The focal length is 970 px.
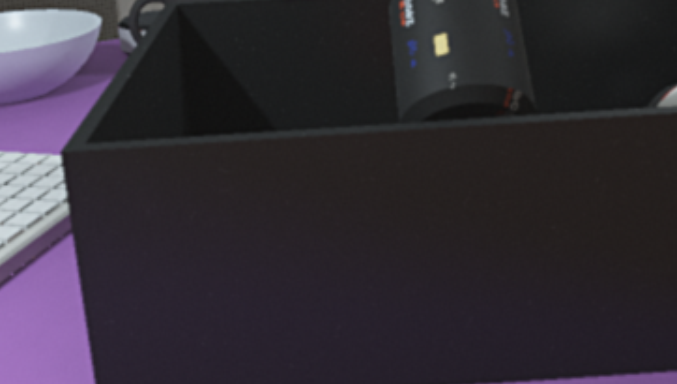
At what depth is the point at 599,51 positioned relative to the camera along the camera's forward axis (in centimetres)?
68.0

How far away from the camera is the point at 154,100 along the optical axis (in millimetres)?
558

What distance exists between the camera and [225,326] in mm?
422

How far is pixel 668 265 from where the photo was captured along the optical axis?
0.417 metres

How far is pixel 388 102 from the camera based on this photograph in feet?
2.265

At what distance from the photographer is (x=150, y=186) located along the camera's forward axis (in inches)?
15.61

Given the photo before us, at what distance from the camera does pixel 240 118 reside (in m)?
0.692
